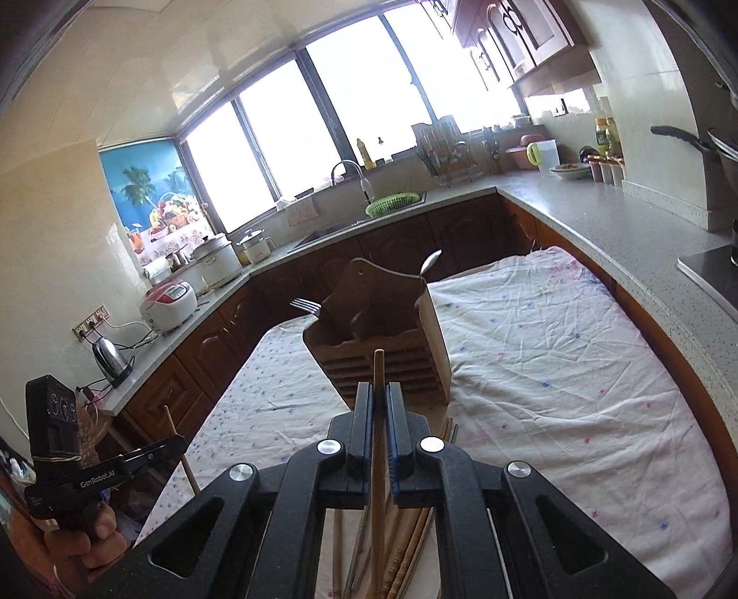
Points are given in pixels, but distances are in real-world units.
Q: distance between point column 516, row 340 and point column 575, row 182? Roughly is fine.
About 86cm
From the camera, how far is point column 443, row 469? Roughly is fine.
About 6cm
Depth estimate for point column 165, row 336, please. Roughly is fine.
About 115cm
Let me know how far beyond point column 417, row 474 point column 607, row 300 sits along the viewing direction. Roughly is fine.
About 25cm
Need depth of point column 575, row 182 from the camera. Roughly is fine.
About 78cm
